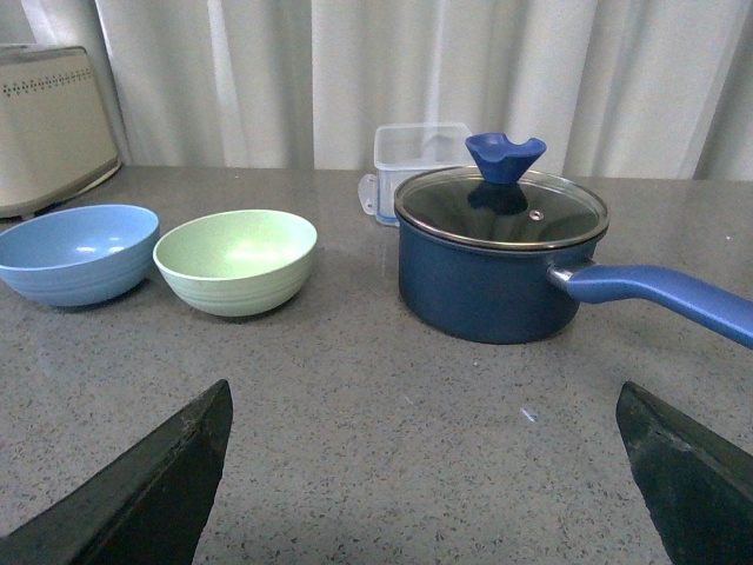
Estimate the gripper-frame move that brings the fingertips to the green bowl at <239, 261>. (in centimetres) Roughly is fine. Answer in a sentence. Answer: Shift 14 centimeters left, 13 centimeters down and 32 centimeters forward.
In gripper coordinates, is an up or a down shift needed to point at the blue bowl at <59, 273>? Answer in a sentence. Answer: To aim directly at the blue bowl at <59, 273>, the end effector must shift, in its own frame, down.
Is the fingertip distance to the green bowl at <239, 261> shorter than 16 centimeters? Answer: No.
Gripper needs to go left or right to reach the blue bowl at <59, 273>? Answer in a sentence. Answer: It's left for the blue bowl at <59, 273>.
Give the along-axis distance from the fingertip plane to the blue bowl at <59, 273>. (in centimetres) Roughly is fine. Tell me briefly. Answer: The blue bowl at <59, 273>: 24 centimeters.
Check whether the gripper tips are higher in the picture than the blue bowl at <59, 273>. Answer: No.
